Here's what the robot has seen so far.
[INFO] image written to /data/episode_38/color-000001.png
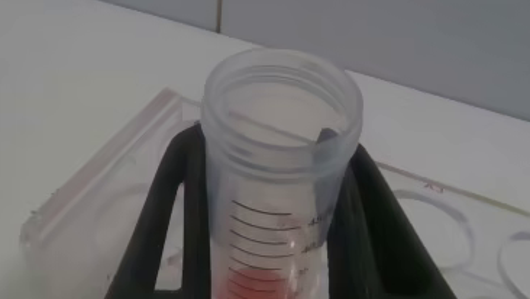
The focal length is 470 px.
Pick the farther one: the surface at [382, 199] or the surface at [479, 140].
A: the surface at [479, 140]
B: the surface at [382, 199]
A: the surface at [479, 140]
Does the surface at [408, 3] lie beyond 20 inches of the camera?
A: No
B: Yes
A: No
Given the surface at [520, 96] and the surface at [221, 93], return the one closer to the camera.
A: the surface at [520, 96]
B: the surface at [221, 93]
B: the surface at [221, 93]
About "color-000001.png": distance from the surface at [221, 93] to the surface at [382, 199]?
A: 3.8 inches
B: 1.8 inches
B: 1.8 inches
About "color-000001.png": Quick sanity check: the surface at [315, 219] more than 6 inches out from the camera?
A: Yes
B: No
B: No
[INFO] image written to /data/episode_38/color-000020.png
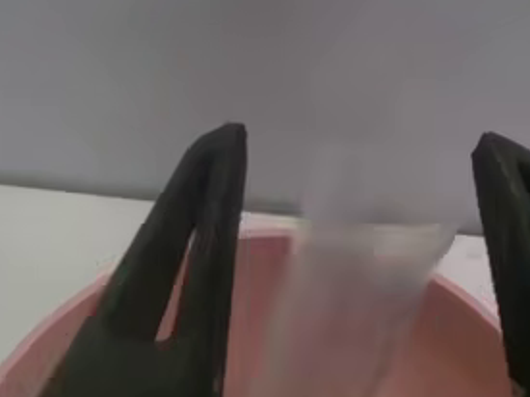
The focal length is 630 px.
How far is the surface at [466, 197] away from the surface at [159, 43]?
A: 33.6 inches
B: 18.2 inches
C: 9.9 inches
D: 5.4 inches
D: 5.4 inches
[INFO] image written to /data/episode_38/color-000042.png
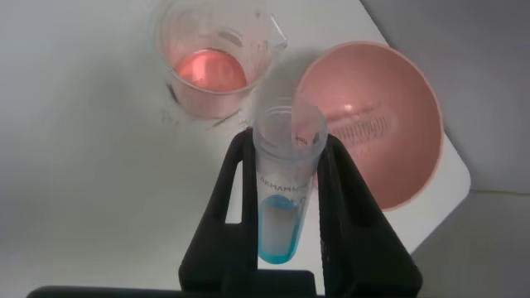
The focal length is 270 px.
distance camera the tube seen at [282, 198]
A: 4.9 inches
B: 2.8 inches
A: 4.9 inches
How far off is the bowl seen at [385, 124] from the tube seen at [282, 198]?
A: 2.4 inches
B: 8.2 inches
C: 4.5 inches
B: 8.2 inches
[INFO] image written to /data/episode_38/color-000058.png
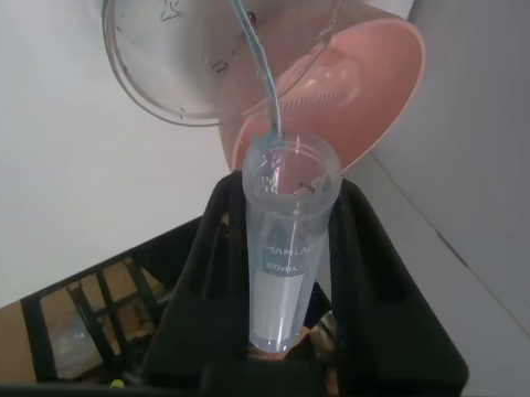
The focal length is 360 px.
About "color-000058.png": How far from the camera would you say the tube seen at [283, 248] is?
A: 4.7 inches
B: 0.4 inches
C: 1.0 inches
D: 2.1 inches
A: 4.7 inches
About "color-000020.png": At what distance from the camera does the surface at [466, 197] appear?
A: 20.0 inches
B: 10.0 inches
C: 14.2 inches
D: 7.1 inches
B: 10.0 inches
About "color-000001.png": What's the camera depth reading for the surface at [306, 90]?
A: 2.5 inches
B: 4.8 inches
B: 4.8 inches
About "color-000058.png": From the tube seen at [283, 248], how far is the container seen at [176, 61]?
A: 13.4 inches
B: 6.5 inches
B: 6.5 inches
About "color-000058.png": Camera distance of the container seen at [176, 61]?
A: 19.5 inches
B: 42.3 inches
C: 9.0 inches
C: 9.0 inches
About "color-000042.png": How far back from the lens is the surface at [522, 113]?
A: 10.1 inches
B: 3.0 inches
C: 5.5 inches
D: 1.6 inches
A: 10.1 inches
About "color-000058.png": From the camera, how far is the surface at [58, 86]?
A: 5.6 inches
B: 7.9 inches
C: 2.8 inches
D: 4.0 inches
B: 7.9 inches
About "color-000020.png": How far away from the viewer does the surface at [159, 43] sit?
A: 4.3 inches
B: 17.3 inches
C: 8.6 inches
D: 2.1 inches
C: 8.6 inches
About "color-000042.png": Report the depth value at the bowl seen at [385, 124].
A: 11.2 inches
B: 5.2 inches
A: 11.2 inches
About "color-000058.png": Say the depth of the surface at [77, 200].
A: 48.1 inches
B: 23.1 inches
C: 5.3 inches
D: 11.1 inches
D: 11.1 inches
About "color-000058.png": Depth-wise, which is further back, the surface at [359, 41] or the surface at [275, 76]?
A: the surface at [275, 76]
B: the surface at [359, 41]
B: the surface at [359, 41]
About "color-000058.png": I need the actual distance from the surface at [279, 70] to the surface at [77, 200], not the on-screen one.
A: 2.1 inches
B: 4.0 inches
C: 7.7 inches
C: 7.7 inches
